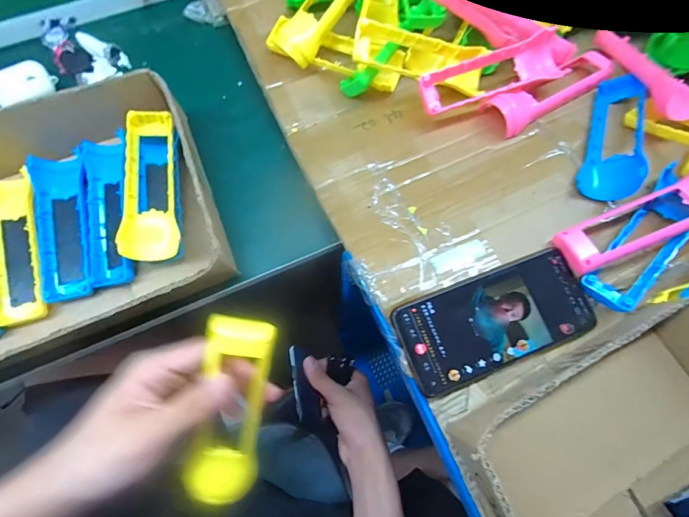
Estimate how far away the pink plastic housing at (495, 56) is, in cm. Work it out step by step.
Endpoints: (418, 87), (563, 39)
Real span ~ 16.1 cm
Span in pixels = sqrt((563 - 418)**2 + (87 - 39)**2) = 153 px
Focal length ~ 360 px
Distance from the camera = focal length * real span / span in pixels = 360 * 16.1 / 153 = 37.9 cm
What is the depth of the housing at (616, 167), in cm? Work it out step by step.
Endpoints: (633, 75), (603, 202)
Real span ~ 12.7 cm
Span in pixels = sqrt((633 - 603)**2 + (202 - 75)**2) = 130 px
Distance from the camera = focal length * real span / span in pixels = 360 * 12.7 / 130 = 35.2 cm
